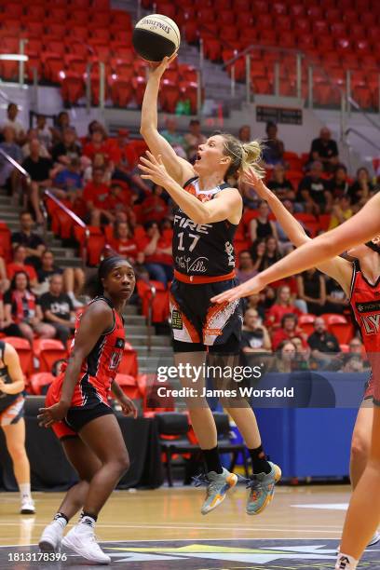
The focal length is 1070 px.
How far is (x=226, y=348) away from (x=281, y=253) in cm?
1115

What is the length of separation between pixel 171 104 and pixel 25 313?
287 inches

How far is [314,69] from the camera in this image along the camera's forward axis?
21922mm

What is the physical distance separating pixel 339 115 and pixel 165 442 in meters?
10.1

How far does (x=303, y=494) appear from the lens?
43.6 ft

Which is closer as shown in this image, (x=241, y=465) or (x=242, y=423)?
(x=242, y=423)

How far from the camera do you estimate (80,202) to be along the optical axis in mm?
18297

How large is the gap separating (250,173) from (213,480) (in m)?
2.08

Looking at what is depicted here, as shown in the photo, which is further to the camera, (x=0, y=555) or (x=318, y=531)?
(x=318, y=531)

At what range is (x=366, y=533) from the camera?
478cm

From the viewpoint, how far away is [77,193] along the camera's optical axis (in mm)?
18438

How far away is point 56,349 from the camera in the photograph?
47.7 ft

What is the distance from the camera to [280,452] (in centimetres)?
1399

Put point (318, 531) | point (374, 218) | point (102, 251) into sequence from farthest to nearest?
point (102, 251), point (318, 531), point (374, 218)

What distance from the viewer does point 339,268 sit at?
21.9 feet

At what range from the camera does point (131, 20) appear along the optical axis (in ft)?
77.3

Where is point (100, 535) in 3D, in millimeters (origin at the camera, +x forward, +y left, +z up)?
(8695, 733, -2040)

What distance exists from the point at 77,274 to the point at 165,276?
5.48 ft

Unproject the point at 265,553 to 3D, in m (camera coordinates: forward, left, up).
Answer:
(7.11, -0.51, -1.79)

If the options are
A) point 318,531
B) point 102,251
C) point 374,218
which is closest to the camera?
point 374,218

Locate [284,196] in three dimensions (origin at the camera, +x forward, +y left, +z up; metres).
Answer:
(20.12, -1.78, 1.68)

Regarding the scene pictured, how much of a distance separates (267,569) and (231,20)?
20.4 metres

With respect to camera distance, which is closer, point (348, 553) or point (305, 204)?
point (348, 553)
